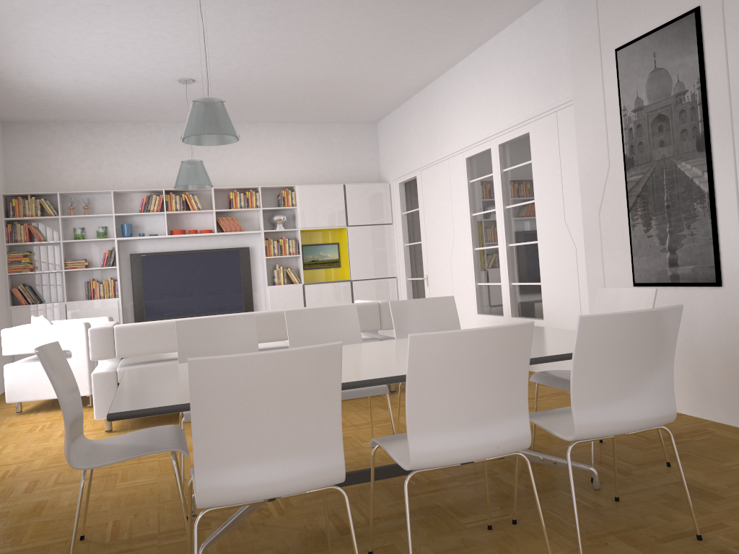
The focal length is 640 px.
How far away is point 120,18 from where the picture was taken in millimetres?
5596

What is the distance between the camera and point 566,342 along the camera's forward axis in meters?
3.13

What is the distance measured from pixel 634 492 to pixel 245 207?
7.21 m

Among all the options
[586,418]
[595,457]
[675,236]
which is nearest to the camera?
[586,418]

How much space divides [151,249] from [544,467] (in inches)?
277

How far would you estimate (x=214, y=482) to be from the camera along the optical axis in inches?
76.8

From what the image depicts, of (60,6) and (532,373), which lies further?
(532,373)

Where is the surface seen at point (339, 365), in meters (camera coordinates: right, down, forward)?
(-0.10, 0.32, 2.04)

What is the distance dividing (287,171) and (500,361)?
8013 mm

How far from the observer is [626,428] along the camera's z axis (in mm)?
2411

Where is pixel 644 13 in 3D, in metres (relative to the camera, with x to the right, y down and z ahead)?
(1.93, -1.76, 4.49)

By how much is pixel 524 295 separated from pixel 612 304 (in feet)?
9.42

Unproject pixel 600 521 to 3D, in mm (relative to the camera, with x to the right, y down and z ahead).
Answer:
(990, 1103, 2740)

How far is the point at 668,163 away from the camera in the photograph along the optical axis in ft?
14.3

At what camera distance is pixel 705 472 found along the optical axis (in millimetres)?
3227

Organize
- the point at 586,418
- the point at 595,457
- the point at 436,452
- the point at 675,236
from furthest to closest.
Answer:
the point at 675,236 > the point at 595,457 > the point at 586,418 > the point at 436,452

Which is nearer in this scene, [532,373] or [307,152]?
[532,373]

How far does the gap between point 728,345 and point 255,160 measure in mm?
7238

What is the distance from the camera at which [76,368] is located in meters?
6.21

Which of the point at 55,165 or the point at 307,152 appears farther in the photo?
the point at 307,152

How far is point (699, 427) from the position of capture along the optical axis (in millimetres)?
4041

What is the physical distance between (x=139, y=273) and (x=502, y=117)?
5.41 metres

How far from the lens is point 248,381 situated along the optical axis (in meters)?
1.92
